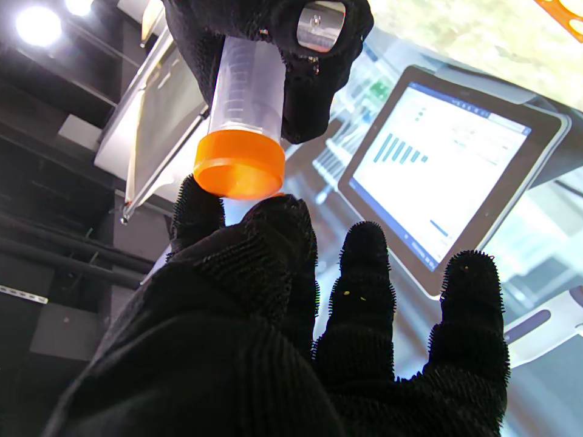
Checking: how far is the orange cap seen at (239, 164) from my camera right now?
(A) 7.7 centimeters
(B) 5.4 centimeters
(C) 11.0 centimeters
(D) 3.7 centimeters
C
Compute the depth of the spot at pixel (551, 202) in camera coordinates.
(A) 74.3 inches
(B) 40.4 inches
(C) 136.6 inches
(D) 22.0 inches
D
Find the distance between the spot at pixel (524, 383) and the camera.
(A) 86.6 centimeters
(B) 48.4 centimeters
B
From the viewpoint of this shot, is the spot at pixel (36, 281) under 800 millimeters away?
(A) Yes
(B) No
B
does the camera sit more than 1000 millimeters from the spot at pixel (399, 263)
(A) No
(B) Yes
A
